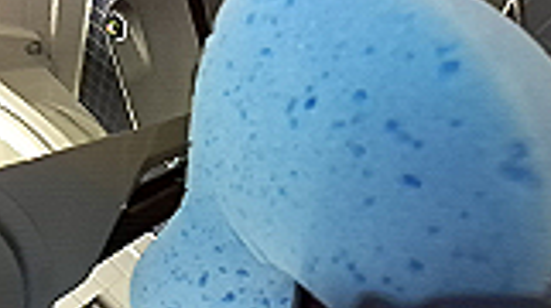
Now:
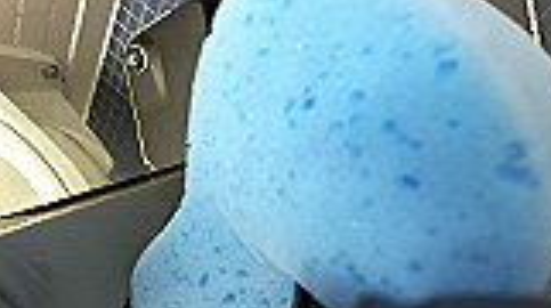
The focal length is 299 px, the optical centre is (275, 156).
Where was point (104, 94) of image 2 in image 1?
[92, 68]
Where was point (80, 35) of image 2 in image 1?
[59, 7]
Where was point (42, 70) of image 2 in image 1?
[25, 46]
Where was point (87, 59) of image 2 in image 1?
[70, 33]
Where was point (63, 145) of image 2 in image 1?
[55, 121]
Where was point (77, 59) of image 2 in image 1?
[59, 32]
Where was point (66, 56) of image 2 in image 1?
[49, 31]
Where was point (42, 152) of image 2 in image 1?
[35, 128]
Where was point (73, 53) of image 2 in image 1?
[55, 26]
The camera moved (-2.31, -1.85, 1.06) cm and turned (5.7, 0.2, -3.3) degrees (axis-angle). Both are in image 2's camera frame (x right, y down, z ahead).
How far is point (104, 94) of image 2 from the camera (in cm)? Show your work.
Same point in image 1: (92, 68)
Lens distortion: small
With the camera's turn undone = (92, 68) rotated by (-5.7, -0.2, 3.3) degrees = (100, 89)
Disparity in y = 89 - 94 = -5 px, too small to triangulate
Depth by eye ≈ 101.4 cm
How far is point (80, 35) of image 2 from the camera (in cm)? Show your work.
Same point in image 1: (59, 7)
Lens distortion: small
With the camera's turn undone = (59, 7) rotated by (-5.7, -0.2, 3.3) degrees = (75, 31)
Disparity in x = 75 - 80 = -5 px, too small to triangulate
Depth by eye ≈ 94.0 cm
